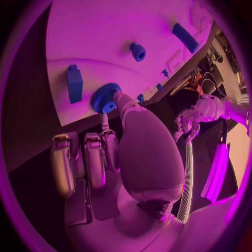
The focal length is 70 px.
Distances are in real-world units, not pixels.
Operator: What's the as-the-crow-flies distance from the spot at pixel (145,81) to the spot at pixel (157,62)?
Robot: 5.3 centimetres or so.
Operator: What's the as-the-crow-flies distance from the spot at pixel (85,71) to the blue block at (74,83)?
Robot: 2.7 centimetres or so.
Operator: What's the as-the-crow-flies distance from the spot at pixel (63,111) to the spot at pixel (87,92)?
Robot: 4.7 centimetres or so.
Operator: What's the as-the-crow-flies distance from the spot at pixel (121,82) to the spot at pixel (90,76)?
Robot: 6.2 centimetres or so.
